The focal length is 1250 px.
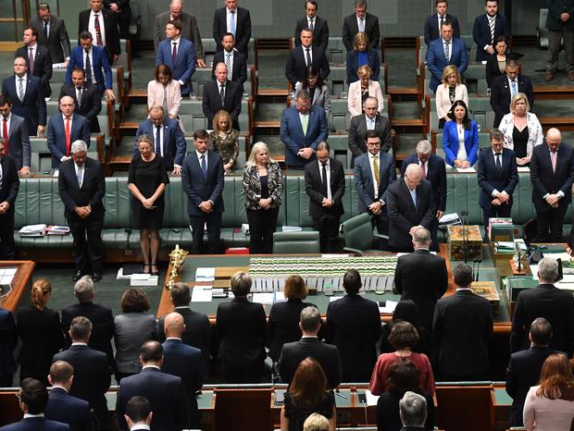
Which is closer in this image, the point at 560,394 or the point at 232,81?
the point at 560,394

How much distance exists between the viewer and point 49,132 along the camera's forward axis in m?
14.3

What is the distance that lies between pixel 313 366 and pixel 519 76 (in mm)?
8286

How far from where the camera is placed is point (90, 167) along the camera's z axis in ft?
43.1

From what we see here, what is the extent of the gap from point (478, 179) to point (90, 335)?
18.1 feet

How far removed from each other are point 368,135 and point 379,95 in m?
2.02

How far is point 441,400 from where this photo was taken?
937cm

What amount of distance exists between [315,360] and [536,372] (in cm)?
166

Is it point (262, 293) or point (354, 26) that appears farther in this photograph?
point (354, 26)

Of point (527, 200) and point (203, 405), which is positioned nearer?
point (203, 405)

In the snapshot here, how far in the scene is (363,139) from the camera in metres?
14.3

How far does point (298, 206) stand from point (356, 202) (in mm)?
668

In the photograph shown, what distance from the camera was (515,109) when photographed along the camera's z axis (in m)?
14.3

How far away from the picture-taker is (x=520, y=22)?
1948 cm

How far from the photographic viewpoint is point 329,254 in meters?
12.1

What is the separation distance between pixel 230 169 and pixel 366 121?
5.41 feet

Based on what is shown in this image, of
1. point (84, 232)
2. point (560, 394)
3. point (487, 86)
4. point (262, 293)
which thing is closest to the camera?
point (560, 394)

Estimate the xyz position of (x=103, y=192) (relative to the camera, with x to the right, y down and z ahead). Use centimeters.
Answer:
(-196, -24, 1326)

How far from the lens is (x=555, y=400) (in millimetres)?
7991

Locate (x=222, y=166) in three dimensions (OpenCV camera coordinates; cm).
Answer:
(-68, -52, 1319)

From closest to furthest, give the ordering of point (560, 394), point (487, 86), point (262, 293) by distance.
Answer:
1. point (560, 394)
2. point (262, 293)
3. point (487, 86)

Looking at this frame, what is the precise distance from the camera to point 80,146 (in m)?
13.0

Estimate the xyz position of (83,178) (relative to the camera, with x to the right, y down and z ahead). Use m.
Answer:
(-2.14, -0.39, 13.14)
